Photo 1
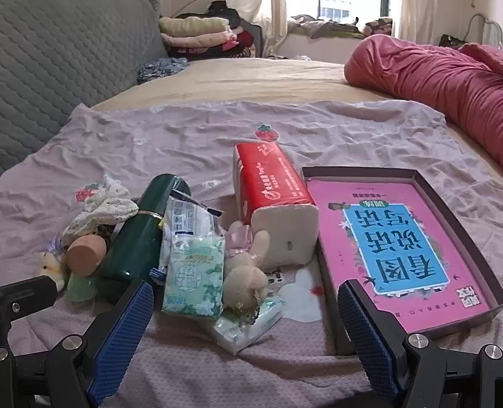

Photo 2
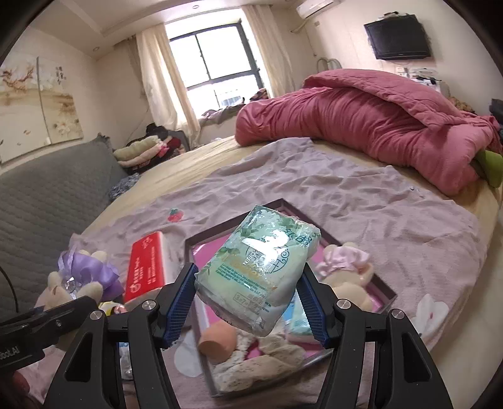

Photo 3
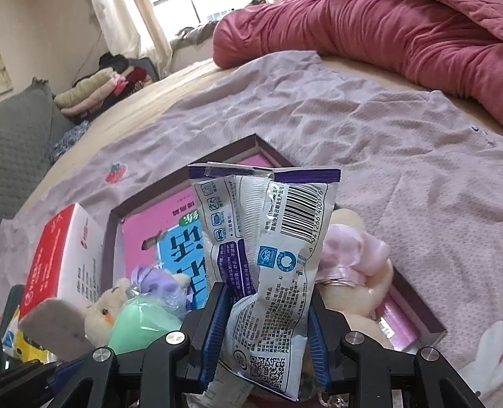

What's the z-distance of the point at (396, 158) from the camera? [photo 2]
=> 403 mm
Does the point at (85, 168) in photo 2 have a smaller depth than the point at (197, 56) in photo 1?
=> yes
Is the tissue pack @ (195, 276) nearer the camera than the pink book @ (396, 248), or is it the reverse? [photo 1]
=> the tissue pack
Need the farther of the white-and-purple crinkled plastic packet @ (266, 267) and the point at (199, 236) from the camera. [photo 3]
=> the point at (199, 236)
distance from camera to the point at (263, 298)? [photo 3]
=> 94 mm
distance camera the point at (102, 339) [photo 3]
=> 136 mm
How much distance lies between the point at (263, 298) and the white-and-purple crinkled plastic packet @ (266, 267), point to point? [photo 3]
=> 13 mm
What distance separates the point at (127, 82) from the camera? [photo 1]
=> 1235 mm
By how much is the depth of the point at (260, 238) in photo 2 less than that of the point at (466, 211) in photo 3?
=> 52 mm
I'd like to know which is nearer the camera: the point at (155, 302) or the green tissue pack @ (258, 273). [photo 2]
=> the point at (155, 302)
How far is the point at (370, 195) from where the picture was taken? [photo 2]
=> 353 mm
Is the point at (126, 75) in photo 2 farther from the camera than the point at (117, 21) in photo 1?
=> yes
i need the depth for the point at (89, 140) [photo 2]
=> 1436 mm
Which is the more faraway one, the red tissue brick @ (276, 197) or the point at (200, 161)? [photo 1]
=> the point at (200, 161)
